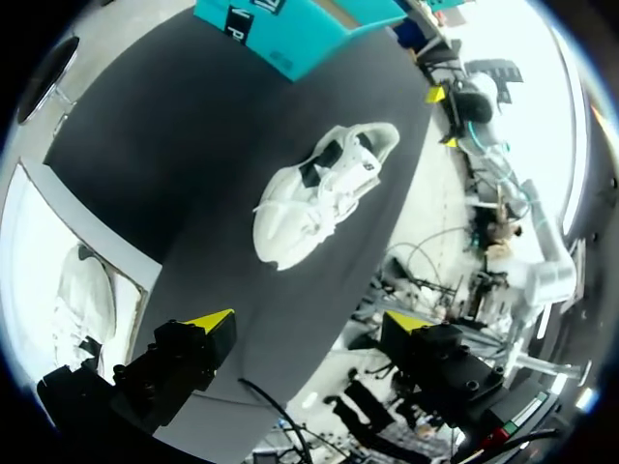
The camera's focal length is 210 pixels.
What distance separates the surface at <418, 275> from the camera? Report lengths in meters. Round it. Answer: Roughly 2.12 m.
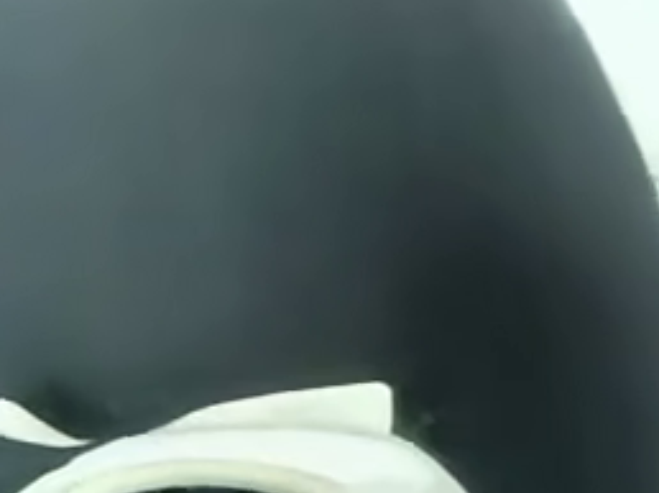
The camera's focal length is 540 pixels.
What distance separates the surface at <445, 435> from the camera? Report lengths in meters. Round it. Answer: Roughly 0.19 m.
